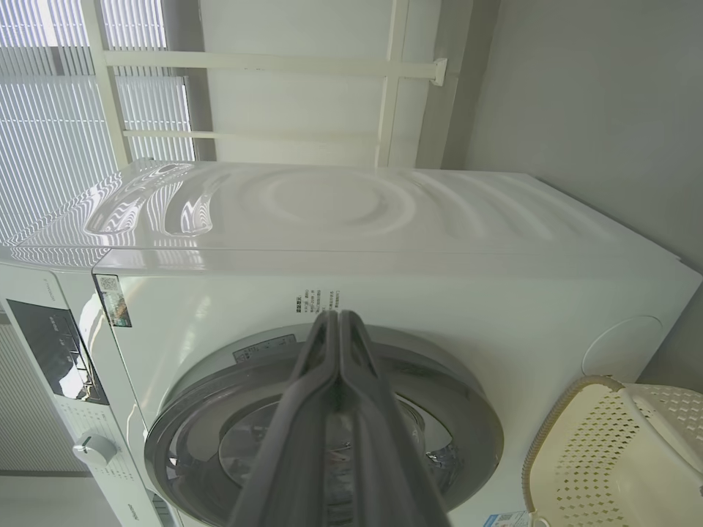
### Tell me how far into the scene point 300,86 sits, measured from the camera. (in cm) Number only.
118.0

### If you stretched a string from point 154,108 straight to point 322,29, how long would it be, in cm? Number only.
59.2

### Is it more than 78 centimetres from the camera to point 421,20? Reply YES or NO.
YES

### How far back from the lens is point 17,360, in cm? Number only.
152.5

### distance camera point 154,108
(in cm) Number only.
116.4

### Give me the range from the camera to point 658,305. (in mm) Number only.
446

